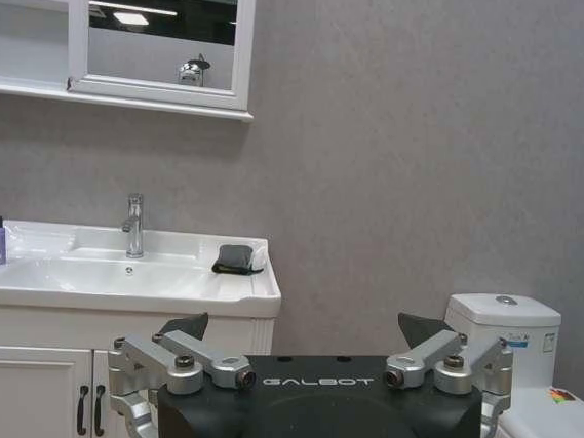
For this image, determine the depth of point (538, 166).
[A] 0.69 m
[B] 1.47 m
B
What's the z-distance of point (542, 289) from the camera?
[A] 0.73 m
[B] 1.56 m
B
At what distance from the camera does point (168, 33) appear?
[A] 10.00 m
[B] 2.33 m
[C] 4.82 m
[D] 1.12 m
D
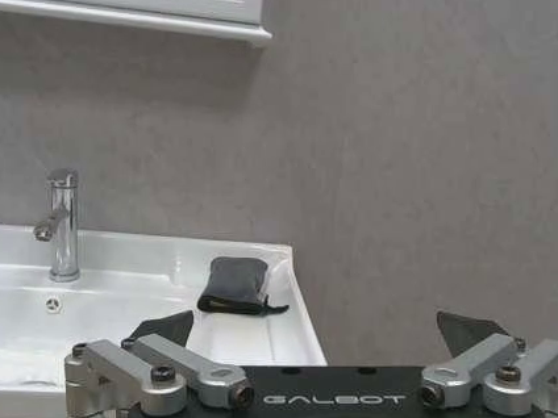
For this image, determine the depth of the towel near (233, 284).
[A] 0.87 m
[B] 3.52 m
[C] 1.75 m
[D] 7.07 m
A
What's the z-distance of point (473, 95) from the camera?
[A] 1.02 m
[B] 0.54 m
A
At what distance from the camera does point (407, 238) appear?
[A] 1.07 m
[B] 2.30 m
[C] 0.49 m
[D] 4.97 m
A
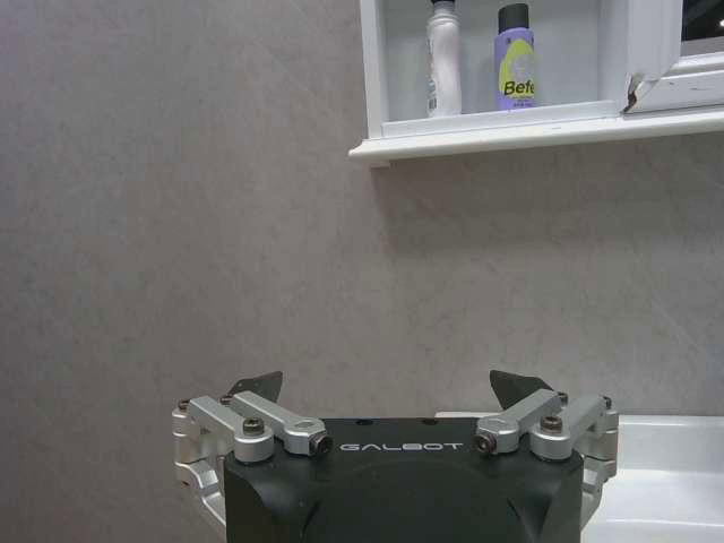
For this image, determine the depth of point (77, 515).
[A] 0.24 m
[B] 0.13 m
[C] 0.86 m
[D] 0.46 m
C
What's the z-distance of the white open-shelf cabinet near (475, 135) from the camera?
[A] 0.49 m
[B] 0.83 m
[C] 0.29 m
A
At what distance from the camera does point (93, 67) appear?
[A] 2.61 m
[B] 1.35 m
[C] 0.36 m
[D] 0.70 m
D
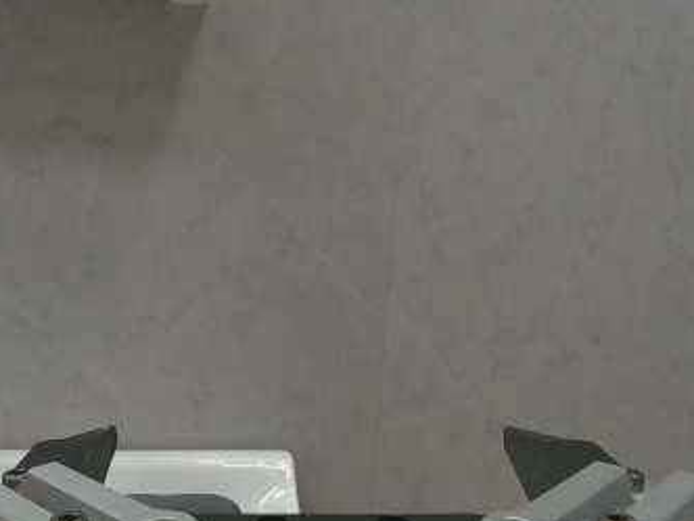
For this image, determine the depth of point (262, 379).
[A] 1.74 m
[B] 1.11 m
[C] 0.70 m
C
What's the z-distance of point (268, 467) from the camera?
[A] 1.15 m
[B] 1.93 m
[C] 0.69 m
C
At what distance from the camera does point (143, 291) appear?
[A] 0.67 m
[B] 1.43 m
A
